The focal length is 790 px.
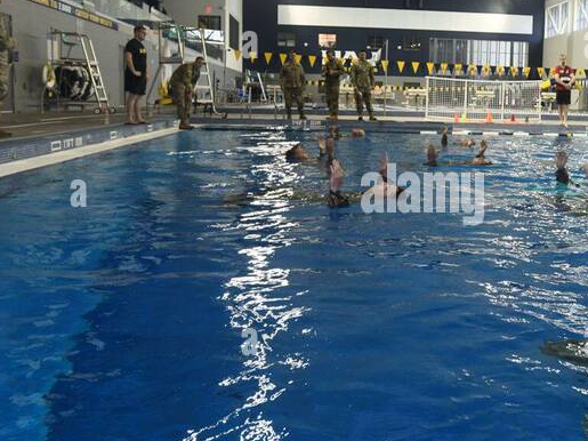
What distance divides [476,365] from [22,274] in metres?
2.86

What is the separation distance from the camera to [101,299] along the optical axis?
436cm

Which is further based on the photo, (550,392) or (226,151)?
(226,151)

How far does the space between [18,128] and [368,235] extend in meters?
8.06

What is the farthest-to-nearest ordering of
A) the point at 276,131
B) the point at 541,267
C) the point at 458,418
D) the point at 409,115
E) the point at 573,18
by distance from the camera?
the point at 573,18 > the point at 409,115 > the point at 276,131 > the point at 541,267 > the point at 458,418

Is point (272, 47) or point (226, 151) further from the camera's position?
point (272, 47)

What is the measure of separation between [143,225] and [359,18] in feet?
121

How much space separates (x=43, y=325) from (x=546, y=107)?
26837mm

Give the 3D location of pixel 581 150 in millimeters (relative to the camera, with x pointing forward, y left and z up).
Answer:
(13627, -5156, 1270)

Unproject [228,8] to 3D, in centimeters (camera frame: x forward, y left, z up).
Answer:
(3598, 266, 926)

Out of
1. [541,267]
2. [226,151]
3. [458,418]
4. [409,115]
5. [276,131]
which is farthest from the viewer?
[409,115]

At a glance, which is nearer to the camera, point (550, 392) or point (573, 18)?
point (550, 392)

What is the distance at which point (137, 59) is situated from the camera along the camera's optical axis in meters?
14.1

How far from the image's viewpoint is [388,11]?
41820mm

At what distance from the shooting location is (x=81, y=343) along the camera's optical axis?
363cm

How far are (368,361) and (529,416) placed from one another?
81 centimetres

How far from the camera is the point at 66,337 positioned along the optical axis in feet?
12.2

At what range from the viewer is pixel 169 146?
13.4m

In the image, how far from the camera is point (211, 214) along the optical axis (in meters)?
7.08

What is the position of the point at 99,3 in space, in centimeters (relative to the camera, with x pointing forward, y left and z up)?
(2254, 503, 576)

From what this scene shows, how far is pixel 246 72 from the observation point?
127 ft

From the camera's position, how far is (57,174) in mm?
9538

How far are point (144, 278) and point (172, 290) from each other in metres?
0.37
